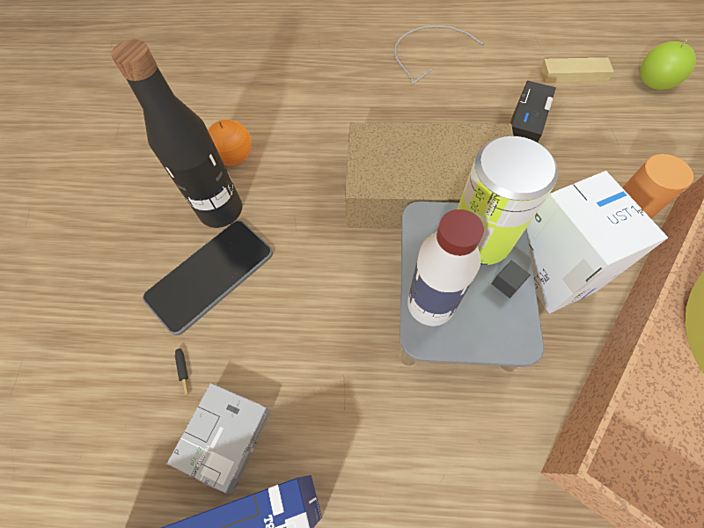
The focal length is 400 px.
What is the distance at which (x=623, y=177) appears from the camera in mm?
542

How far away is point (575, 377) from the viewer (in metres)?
0.428

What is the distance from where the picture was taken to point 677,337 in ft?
1.445

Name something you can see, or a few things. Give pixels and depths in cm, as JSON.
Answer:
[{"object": "cylinder", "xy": [658, 182], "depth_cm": 43.6}, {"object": "plug", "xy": [181, 369], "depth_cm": 43.7}, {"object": "cube", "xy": [510, 279], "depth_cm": 38.5}, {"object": "box", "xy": [409, 166], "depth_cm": 47.8}]

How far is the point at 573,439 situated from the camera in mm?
368

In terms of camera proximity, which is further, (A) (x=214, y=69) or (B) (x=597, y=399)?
(A) (x=214, y=69)

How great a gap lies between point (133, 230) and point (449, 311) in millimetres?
422

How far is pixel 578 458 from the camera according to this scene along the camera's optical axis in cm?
33.6

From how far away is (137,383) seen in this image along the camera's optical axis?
1.447ft

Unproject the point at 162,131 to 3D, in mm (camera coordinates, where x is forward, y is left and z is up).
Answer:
(387, 182, 127)

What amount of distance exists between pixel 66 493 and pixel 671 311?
66.7 centimetres

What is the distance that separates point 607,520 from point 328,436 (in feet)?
0.877

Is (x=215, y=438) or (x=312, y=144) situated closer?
(x=215, y=438)

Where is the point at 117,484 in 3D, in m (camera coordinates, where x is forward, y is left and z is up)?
(0.397, 0.232, -0.218)

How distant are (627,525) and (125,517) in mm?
453

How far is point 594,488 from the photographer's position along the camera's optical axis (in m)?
0.322

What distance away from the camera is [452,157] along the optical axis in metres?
0.483

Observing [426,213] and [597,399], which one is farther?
[426,213]
